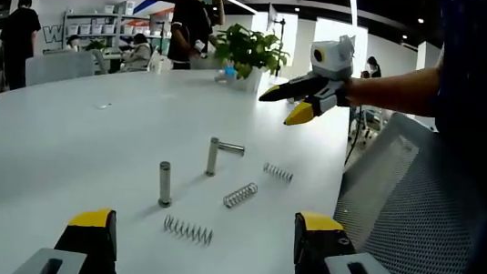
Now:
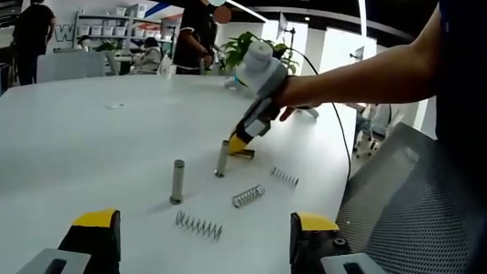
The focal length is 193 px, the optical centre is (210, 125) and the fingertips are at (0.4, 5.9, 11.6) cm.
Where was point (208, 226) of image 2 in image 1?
[197, 230]
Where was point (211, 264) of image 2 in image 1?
[203, 270]
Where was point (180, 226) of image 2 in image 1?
[169, 231]
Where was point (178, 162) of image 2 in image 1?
[164, 164]
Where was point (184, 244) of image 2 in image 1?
[175, 249]
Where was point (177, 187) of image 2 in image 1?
[164, 189]
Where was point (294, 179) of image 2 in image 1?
[288, 175]
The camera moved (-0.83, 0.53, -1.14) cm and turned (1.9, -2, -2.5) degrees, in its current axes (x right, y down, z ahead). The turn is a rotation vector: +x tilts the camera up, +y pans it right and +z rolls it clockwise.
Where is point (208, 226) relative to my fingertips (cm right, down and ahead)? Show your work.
Match in image 1: (197, 230)
Lens distortion: too large to triangulate
Depth ~ 19.9 cm
Right of the camera ~ -0.2 cm
Down from the camera ~ 11.5 cm
From the fingertips = (right, down, depth) - fingertips = (-0.2, 11.5, 19.9) - (0.4, 5.9, 11.6) = (-0.6, 5.6, 8.3) cm
If I closed now, would that point be between the fingertips? no
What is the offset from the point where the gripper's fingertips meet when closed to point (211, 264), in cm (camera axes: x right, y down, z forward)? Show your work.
Match in image 1: (203, 270)
Lens distortion: too large to triangulate
Depth ~ 15.1 cm
Right of the camera ~ 0.2 cm
Down from the camera ~ 13.4 cm
From the fingertips = (right, down, depth) - fingertips = (0.2, 13.4, 15.1) - (0.4, 5.9, 11.6) = (-0.2, 7.5, 3.5) cm
If I closed now, would that point be between the fingertips? no
